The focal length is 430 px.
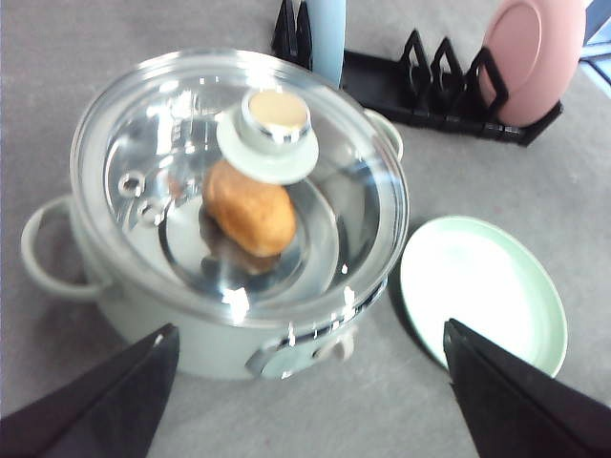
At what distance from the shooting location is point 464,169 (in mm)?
615

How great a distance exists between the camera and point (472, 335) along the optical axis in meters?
0.115

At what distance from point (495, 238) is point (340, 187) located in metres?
0.235

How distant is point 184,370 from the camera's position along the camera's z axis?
332 millimetres

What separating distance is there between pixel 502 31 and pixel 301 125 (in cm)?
48.6

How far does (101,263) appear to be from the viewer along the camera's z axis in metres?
0.264

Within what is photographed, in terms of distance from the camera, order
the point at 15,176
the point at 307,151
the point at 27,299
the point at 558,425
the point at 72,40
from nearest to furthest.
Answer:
the point at 558,425 → the point at 307,151 → the point at 27,299 → the point at 15,176 → the point at 72,40

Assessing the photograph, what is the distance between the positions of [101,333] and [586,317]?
1.777 feet

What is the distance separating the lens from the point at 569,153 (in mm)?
718

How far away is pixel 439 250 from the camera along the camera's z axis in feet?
1.709

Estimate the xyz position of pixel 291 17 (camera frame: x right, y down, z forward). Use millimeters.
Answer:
(-33, -269, 555)

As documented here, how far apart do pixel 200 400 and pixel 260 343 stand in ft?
0.381

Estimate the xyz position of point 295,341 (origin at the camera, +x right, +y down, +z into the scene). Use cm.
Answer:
(-1.5, 7.4, 28.4)

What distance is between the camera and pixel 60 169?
0.426m

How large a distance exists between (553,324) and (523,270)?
70 millimetres

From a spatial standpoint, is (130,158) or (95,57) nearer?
(130,158)

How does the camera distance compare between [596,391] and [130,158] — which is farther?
[596,391]

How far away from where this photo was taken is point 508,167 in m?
0.647

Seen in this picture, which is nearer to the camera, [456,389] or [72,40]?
[456,389]

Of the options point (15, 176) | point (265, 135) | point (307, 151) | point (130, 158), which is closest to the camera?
point (265, 135)

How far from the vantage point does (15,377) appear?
32.6 centimetres

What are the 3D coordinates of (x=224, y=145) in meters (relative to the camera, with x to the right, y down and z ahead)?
(-0.061, -0.054, 0.285)

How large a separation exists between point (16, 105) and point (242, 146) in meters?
0.318
